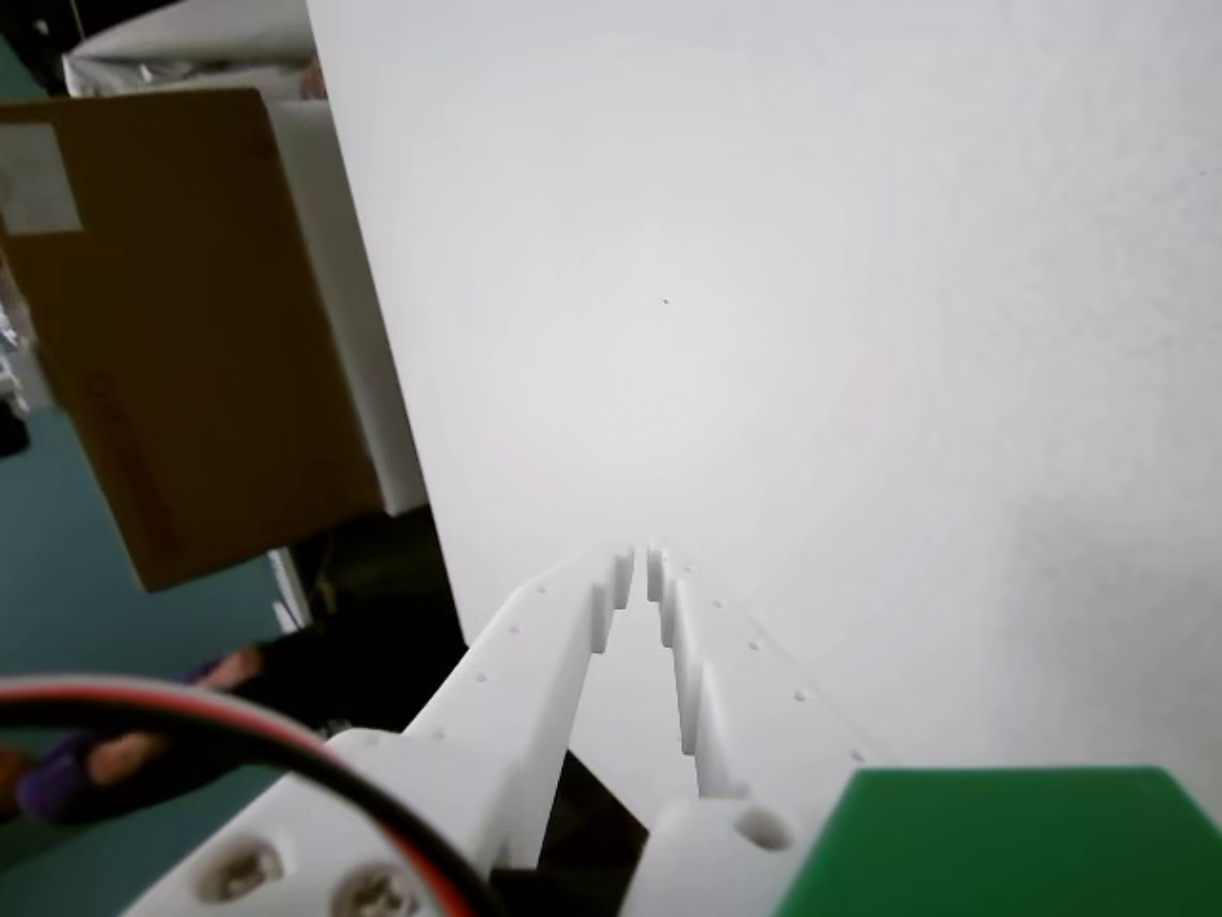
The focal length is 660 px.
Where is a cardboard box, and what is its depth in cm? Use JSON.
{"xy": [193, 325], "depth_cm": 67.2}
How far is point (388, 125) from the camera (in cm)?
31.4
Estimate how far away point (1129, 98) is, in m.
0.10
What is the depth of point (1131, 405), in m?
0.11
